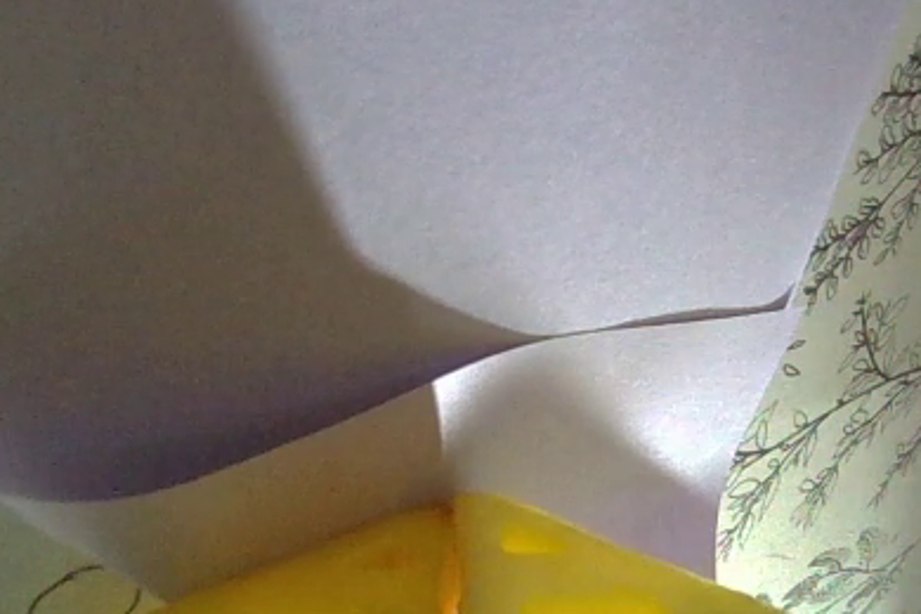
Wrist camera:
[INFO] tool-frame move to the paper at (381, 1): left by 1 cm, up by 6 cm, back by 0 cm
